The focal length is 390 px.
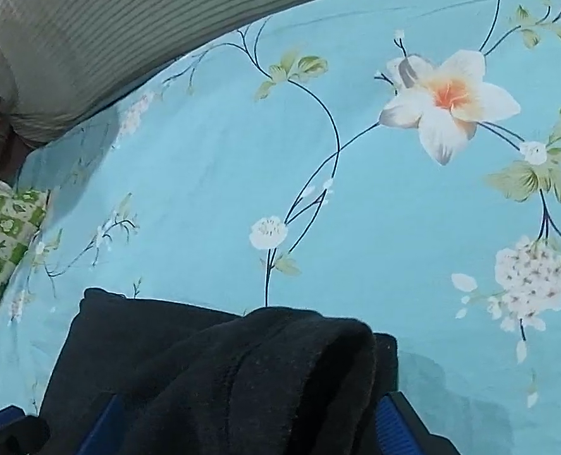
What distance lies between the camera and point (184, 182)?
37.0 centimetres

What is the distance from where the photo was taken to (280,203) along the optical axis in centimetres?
30.0

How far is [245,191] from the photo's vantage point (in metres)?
0.324

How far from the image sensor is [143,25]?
0.436 meters

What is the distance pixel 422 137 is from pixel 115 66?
44.0 centimetres

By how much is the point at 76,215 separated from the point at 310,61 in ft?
1.200

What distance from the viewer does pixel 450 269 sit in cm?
21.0

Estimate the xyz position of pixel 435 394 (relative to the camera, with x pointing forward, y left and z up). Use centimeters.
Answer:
(17.8, -8.2, -8.3)

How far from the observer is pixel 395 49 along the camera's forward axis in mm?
303

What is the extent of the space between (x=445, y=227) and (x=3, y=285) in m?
0.621

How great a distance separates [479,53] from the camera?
269 millimetres

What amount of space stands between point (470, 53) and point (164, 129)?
0.326m

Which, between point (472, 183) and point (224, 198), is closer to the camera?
point (472, 183)

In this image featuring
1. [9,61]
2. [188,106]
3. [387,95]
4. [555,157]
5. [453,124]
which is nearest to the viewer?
[555,157]

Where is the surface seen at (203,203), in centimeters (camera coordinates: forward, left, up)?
(34.3, 6.8, 2.2)

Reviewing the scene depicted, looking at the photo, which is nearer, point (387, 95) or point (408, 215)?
point (408, 215)

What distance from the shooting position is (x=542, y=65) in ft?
0.758
